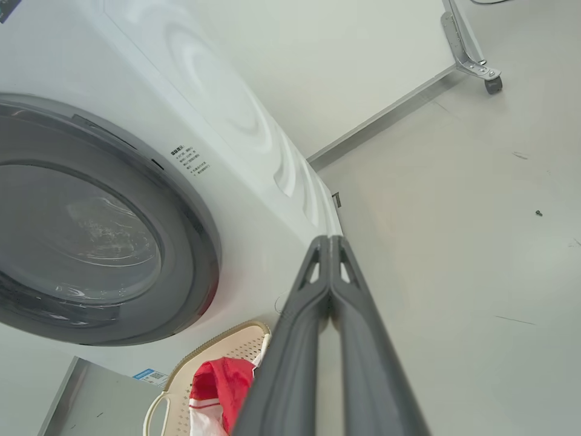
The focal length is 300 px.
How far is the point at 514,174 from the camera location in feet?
1.900

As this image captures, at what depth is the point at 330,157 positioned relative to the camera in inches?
45.89

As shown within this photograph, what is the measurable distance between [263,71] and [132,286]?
2.218 feet

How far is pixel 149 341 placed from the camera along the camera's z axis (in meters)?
0.588

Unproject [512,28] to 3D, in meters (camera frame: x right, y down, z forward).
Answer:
(0.755, -0.651, 0.967)

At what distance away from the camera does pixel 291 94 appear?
934mm

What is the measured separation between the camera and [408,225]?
0.678 metres

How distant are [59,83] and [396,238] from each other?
63.1cm

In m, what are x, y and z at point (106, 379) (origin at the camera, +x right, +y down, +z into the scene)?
(-0.671, 0.590, 1.072)

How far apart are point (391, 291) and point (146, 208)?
0.465m

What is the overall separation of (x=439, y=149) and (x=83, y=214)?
80.8 cm

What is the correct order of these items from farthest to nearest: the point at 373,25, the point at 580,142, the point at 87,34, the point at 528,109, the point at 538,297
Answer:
the point at 373,25, the point at 528,109, the point at 580,142, the point at 538,297, the point at 87,34

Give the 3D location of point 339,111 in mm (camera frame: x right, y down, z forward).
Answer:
(156, -343, 973)

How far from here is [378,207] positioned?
79.2 cm

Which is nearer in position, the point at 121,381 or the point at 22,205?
the point at 22,205

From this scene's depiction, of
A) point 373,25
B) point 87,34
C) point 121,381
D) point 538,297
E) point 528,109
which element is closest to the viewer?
point 87,34

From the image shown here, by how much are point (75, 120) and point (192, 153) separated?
0.129 meters

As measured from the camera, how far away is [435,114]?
0.916 metres

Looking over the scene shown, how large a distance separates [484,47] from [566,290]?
38.43 inches

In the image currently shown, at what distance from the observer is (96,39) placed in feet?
1.125

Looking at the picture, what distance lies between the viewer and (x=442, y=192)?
0.678 m

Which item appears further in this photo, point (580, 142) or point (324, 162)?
point (324, 162)

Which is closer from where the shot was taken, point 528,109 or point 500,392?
point 500,392
